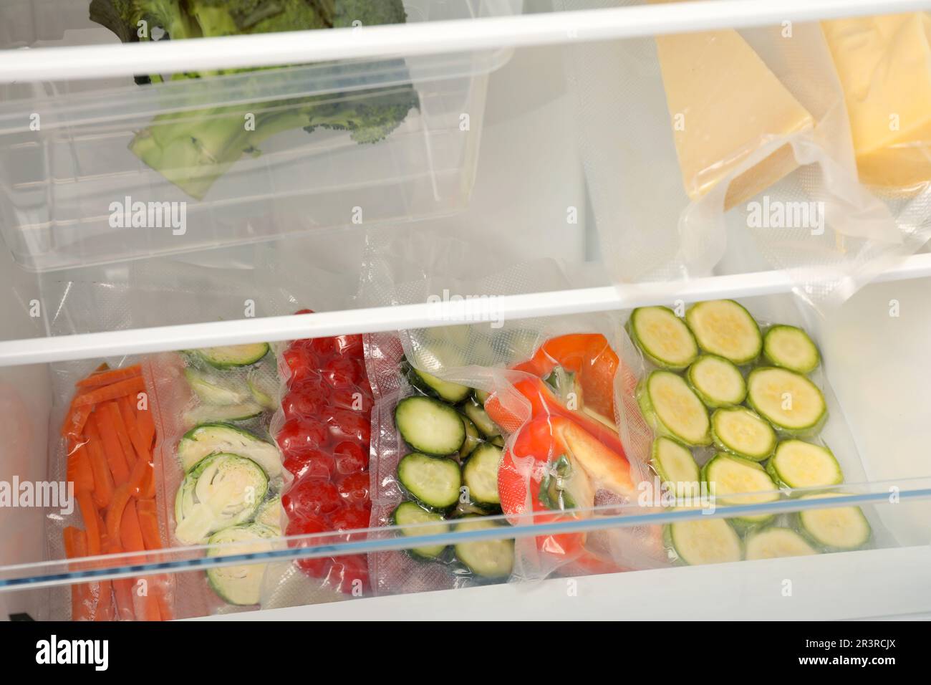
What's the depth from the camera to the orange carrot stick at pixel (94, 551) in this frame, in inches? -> The camera is 31.1 in from the orange carrot stick at pixel (94, 551).
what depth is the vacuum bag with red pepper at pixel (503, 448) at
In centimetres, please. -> I'd say 77.4 cm.
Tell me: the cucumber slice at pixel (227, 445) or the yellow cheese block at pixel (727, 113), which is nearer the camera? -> The nearer one is the yellow cheese block.
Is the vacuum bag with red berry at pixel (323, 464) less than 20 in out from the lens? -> No.
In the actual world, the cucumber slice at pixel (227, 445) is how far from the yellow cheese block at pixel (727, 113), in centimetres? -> Approximately 35.3 cm.
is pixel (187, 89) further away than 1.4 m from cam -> No.
